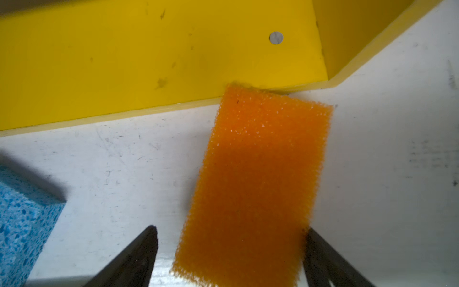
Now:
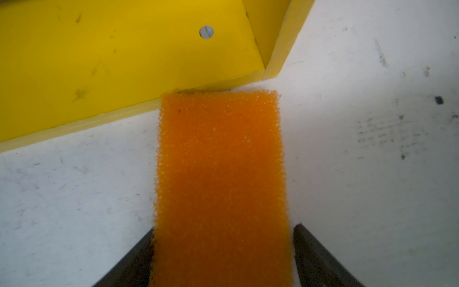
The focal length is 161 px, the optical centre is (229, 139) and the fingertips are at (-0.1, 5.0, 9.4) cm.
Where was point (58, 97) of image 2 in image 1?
[144, 84]
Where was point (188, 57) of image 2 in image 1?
[257, 59]
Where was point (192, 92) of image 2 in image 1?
[252, 88]
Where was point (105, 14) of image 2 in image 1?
[185, 13]
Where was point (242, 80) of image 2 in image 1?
[302, 87]
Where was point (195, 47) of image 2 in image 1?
[263, 51]
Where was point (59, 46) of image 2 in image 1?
[146, 39]
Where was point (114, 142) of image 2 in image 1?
[182, 127]
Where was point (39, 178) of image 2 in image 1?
[122, 148]
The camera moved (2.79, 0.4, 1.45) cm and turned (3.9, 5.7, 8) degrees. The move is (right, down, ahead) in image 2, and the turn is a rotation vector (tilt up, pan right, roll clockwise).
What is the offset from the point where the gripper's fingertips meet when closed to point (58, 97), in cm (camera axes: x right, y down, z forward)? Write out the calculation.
Same point in image 1: (144, 84)
Lens distortion: small
Corrected for the turn = (144, 84) rotated by (-3.9, -5.7, -8) degrees = (118, 107)
Disparity in x = 118 - 58 = 60 px
Pixels from centre = 118 - 229 = -111 px
Depth = (focal length * move right - pixels from centre * move ahead) / disparity = (161 * 2.79 - (-111) * 1.45) / 60 = (449.19 - (-160.95)) / 60 = 610.14 / 60 = 10.2 cm
Right of the camera: about -10.9 cm
Down from the camera: about -2.5 cm
Offset = (right, down, depth) - fingertips = (-10.9, -2.5, 10.2) - (-0.1, 5.0, 9.4) = (-10.8, -7.5, 0.8) cm
Between the fingers? no
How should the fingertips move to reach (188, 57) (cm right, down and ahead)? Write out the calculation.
Same point in image 1: (257, 59)
Lens distortion: small
Corrected for the turn = (257, 59) rotated by (-3.9, -5.7, -8) degrees = (230, 71)
Disparity in x = 230 - 188 = 42 px
Pixels from centre = 230 - 229 = 1 px
Depth = (focal length * move right - pixels from centre * move ahead) / disparity = (161 * 2.79 - 1 * 1.45) / 42 = (449.19 - 1.45) / 42 = 447.74 / 42 = 10.7 cm
Right of the camera: about -2.7 cm
Down from the camera: about -5.1 cm
Offset = (right, down, depth) - fingertips = (-2.7, -5.1, 10.7) - (-0.1, 5.0, 9.4) = (-2.6, -10.1, 1.3) cm
Between the fingers? no
